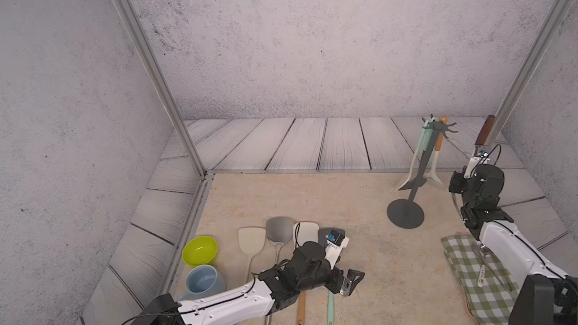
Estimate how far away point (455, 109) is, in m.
1.053
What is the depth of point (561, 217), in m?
0.822
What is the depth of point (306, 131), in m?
1.128
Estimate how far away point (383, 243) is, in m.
1.010
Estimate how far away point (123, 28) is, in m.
0.804
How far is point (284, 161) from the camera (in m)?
1.236
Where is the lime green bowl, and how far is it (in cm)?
(200, 250), 97.8 cm
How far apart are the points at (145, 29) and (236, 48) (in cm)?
25.7
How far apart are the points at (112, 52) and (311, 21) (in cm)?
54.2
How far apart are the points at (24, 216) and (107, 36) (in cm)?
49.5
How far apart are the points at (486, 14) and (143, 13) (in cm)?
97.5
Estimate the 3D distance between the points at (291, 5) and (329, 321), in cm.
90.5
